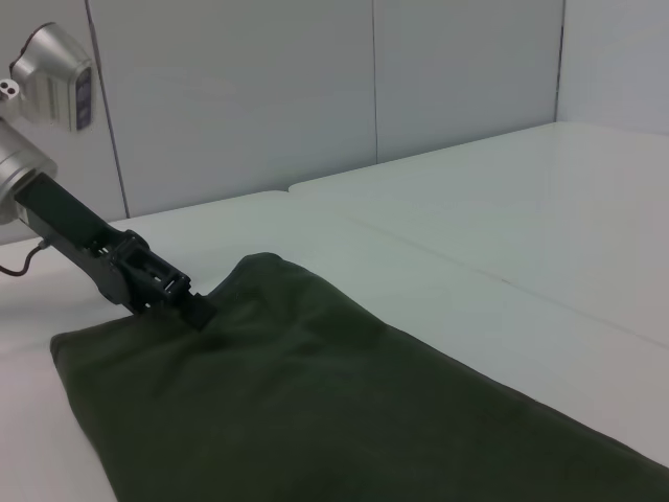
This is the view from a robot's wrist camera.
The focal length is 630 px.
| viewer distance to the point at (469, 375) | 41.8 centimetres |
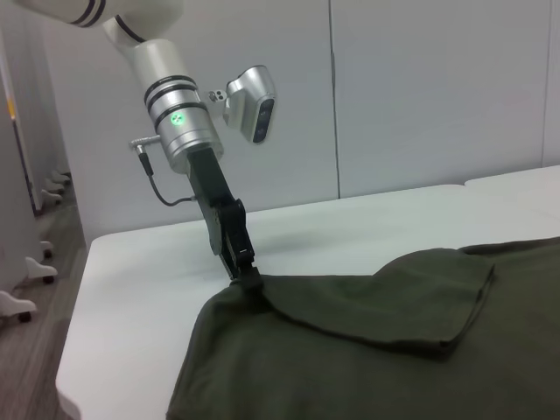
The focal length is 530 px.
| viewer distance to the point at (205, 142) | 53.4 centimetres |
